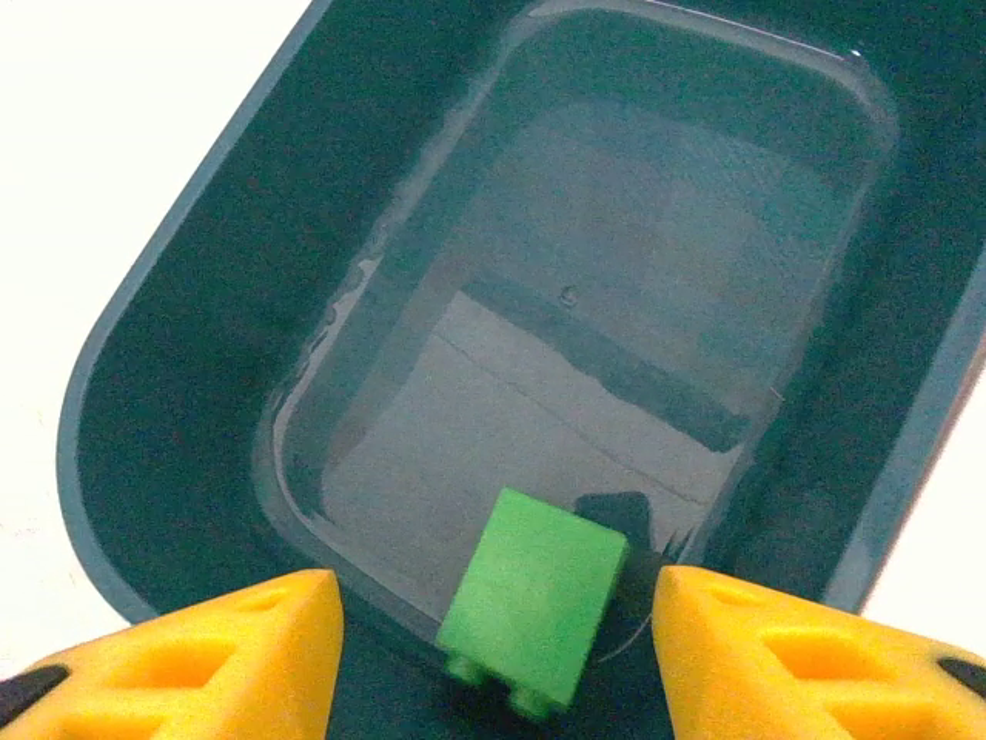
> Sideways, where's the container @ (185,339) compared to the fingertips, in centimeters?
Best guess: 8.0 cm to the left.
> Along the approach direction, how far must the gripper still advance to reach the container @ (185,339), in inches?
Roughly 3.0 in.
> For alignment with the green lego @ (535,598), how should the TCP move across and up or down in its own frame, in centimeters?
Move the gripper 1.0 cm to the right and 3.4 cm down.
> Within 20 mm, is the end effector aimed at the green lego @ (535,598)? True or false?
False.
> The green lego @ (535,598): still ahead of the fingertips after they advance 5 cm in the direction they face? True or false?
False.
